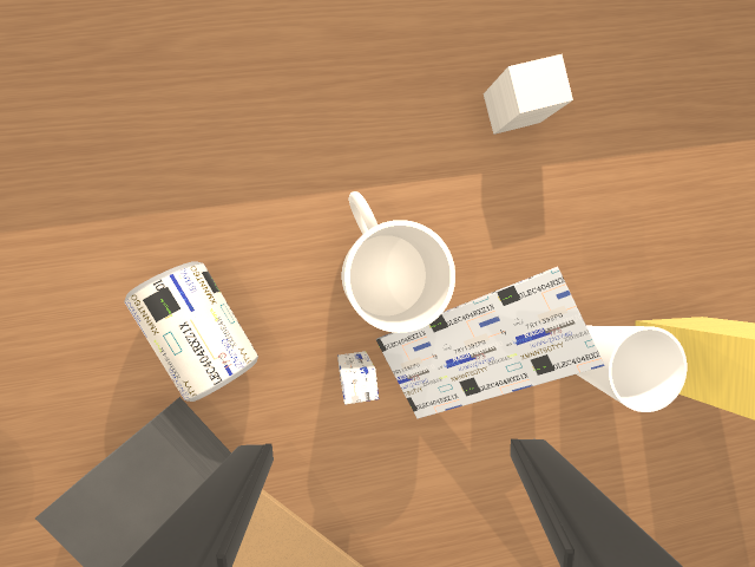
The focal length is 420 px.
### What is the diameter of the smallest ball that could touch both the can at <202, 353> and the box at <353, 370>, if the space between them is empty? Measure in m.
0.077

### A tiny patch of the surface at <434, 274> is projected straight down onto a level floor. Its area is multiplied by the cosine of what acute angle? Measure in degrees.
89

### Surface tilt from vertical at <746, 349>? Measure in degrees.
0

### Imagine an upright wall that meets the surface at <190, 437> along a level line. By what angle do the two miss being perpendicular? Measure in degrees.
90

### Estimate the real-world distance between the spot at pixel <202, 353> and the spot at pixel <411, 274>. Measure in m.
0.218

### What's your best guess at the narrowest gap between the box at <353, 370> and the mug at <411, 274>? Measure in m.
0.035

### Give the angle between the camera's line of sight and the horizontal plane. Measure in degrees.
82

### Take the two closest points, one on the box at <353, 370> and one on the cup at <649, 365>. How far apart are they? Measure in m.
0.208

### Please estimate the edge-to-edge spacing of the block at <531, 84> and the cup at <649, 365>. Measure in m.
0.223

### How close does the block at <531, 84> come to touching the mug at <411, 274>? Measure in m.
0.147

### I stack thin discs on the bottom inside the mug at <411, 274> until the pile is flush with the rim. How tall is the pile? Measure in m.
0.084

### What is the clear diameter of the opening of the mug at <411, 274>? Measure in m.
0.088

